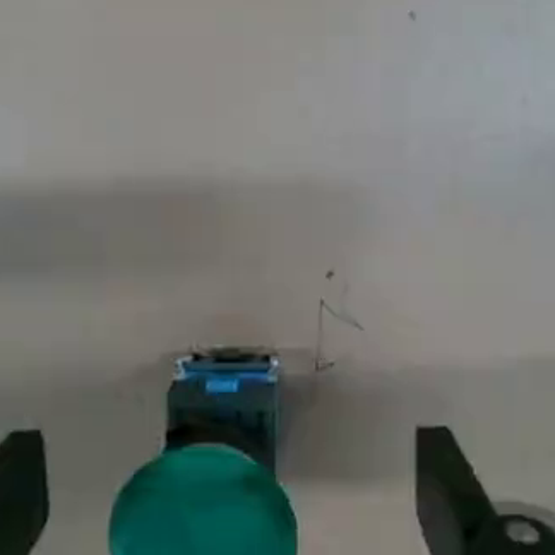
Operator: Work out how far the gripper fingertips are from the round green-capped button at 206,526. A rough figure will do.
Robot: ~3 centimetres.
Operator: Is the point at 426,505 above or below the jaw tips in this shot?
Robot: Below.
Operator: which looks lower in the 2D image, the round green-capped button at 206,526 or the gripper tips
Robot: The round green-capped button at 206,526.
